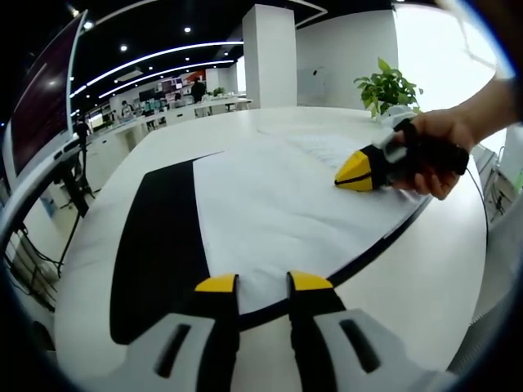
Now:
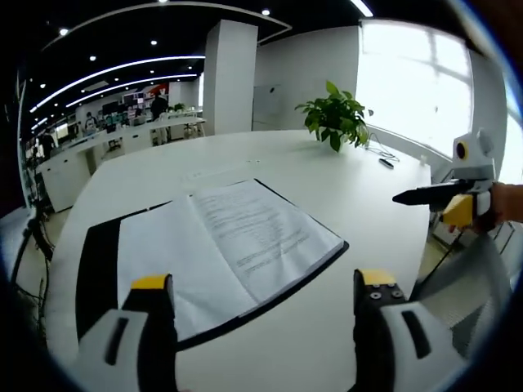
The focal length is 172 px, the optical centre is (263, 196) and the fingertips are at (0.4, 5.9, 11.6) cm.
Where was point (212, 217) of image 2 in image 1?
[309, 151]
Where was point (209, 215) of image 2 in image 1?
[305, 150]
